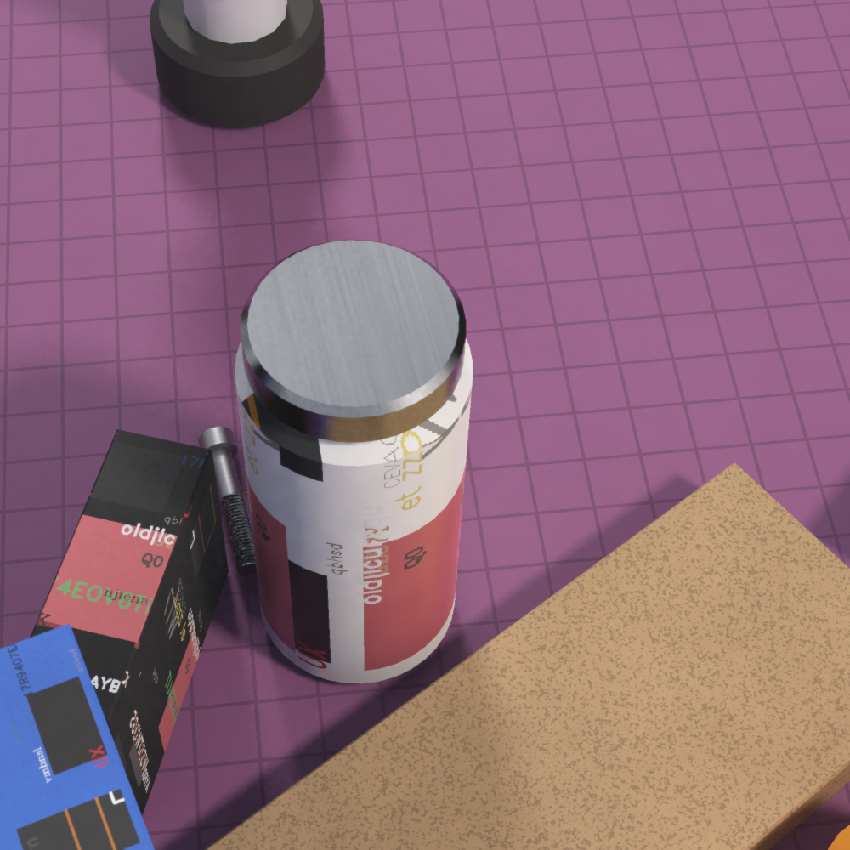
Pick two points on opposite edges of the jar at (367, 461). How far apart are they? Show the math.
True size ≈ 6.1 cm
Opposite edges: (245, 461), (465, 461)
Size in the image = 465 - 245 = 220 px
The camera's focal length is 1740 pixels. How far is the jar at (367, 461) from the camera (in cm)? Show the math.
Distance from the camera = focal length * true size / size in the image = 1740 * 6.1 / 220 = 48.2 cm
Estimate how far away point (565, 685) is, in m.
0.530
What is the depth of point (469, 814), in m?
0.506
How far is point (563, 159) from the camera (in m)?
0.690
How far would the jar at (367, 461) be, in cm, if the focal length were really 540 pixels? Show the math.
Distance from the camera = focal length * true size / size in the image = 540 * 6.1 / 220 = 15.0 cm
